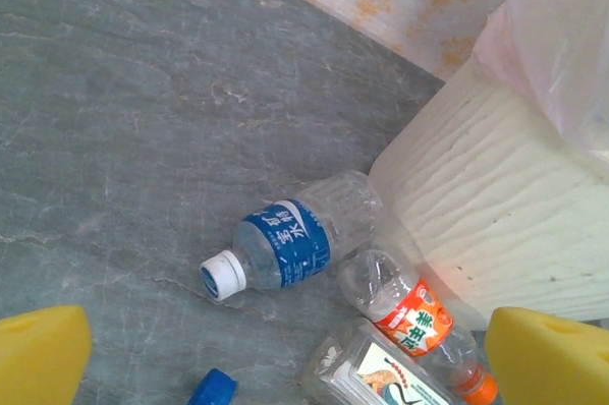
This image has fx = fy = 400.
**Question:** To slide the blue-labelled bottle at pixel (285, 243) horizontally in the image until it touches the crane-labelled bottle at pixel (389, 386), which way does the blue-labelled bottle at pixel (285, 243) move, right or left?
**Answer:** Right

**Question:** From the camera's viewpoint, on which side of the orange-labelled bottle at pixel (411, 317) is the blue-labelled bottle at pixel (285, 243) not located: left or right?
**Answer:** Right

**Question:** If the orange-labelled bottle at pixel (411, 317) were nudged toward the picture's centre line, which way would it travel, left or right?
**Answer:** Left

